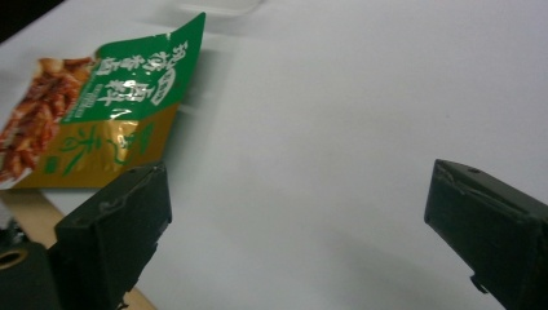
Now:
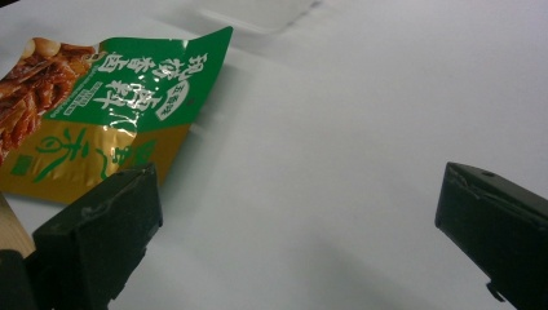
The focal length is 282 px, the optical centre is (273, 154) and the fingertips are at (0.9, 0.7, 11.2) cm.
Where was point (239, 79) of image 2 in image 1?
[222, 60]
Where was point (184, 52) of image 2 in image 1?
[168, 44]
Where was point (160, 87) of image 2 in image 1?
[152, 79]
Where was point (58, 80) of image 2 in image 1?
[66, 90]
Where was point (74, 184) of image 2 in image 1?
[94, 171]
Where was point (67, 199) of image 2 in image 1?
[92, 184]
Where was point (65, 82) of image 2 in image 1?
[71, 90]
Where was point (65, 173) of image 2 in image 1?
[86, 164]
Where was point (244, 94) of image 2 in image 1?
[227, 72]
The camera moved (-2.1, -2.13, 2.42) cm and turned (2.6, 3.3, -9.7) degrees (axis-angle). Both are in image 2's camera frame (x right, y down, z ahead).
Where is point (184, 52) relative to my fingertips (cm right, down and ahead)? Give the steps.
Same point in image 1: (168, 44)
Lens distortion: small, but the point shifts too little to triangulate reliably
Depth by eye ≈ 24.4 cm
Right of the camera = (x - centre x) · depth / focal length = (184 - 273) · 24.4 / 282 = -7.7 cm
Down from the camera = (y - centre y) · depth / focal length = (52 - 154) · 24.4 / 282 = -8.8 cm
From the fingertips = (right, down, depth) - fingertips = (-7.7, -8.8, 24.4) - (0.9, 0.7, 11.2) = (-8.6, -9.5, 13.2) cm
Between the fingers? no
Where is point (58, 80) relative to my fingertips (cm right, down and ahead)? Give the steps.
Same point in image 1: (66, 90)
Lens distortion: small
Corrected for the turn = (66, 90) rotated by (-2.6, -3.3, 9.7) degrees = (56, 64)
Shift in y = 64 - 80 = -16 px
Pixels from centre = 64 - 154 = -90 px
Depth = (focal length · move down - pixels from centre · move ahead) / shift = (282 · (-2.13) - (-90) · 2.42) / (-16) = (-600.66 - (-217.8)) / (-16) = -382.86 / (-16) = 23.9 cm
Right of the camera ≈ -18.4 cm
Down from the camera ≈ -6.4 cm
From the fingertips = (right, down, depth) - fingertips = (-18.4, -6.4, 23.9) - (0.9, 0.7, 11.2) = (-19.3, -7.1, 12.7) cm
Between the fingers? no
